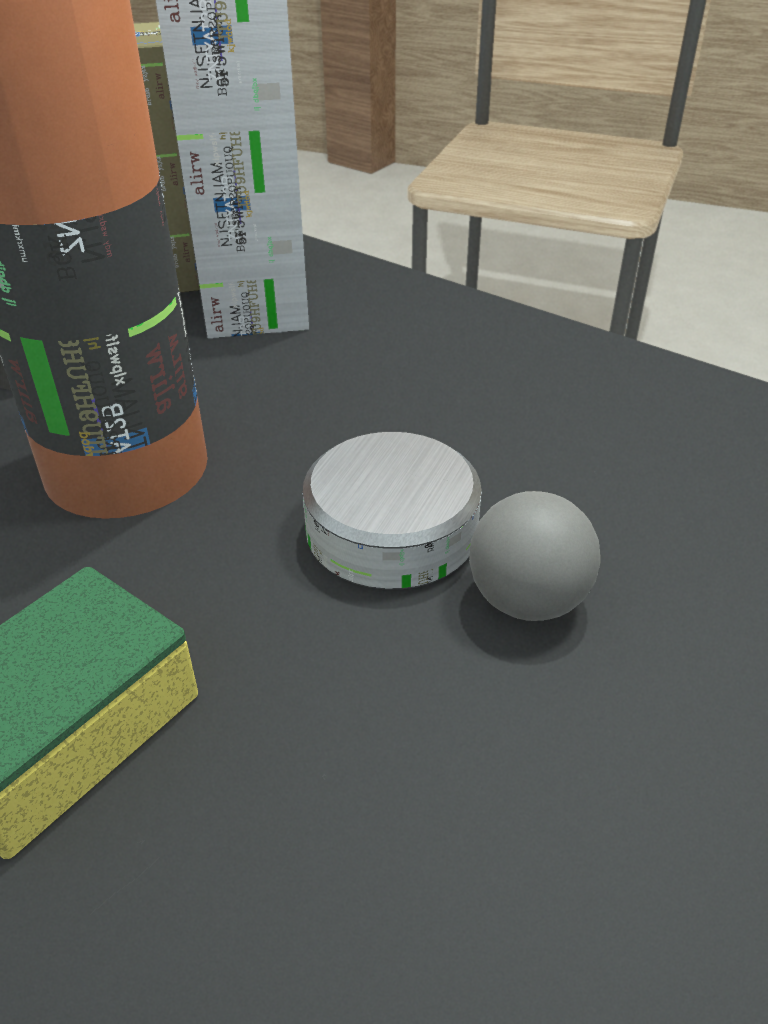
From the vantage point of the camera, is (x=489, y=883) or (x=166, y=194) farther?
(x=166, y=194)

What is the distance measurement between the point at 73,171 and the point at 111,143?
0.02m

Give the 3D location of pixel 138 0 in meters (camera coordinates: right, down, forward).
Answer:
(-0.809, -1.686, 2.923)

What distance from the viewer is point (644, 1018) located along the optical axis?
275mm

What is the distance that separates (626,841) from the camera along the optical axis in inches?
12.55

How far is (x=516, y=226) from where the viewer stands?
2.56 metres

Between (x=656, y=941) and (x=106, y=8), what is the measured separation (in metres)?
0.38

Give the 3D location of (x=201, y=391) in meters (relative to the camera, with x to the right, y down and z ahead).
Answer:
(-0.111, -0.074, 0.542)

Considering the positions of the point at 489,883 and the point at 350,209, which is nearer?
the point at 489,883

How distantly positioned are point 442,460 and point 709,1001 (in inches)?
9.70

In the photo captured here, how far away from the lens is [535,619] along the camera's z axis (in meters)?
0.38

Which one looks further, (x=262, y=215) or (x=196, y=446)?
(x=262, y=215)

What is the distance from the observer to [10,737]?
305mm

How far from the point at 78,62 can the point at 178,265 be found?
0.993ft

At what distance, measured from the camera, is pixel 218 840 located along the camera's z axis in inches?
12.59

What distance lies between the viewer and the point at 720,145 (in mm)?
2557

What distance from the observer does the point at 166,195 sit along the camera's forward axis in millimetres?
592
